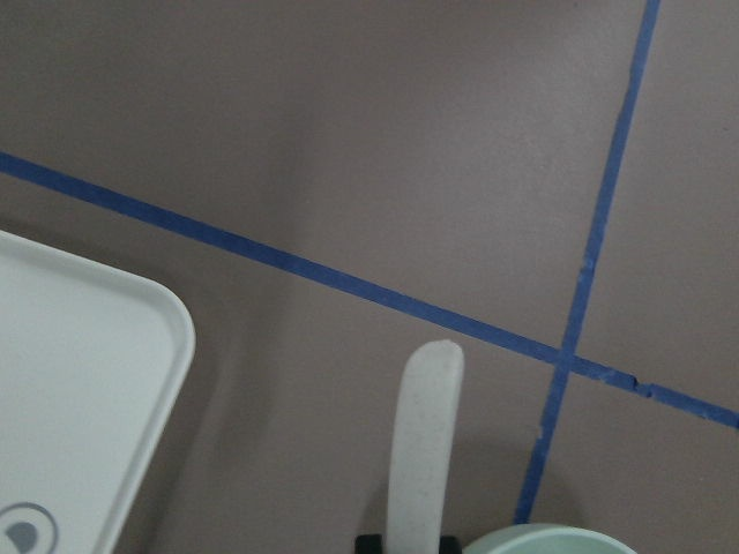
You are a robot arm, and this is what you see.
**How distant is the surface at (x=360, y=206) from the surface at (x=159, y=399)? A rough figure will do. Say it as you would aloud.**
fifteen centimetres

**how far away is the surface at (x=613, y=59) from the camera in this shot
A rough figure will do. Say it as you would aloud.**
thirty-five centimetres

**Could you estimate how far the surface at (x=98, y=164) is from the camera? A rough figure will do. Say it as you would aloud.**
twenty-eight centimetres

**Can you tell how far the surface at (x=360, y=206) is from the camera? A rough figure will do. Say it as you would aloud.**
thirty centimetres

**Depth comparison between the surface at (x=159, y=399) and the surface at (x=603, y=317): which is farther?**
the surface at (x=603, y=317)

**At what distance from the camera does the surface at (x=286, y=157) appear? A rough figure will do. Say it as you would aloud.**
thirty centimetres

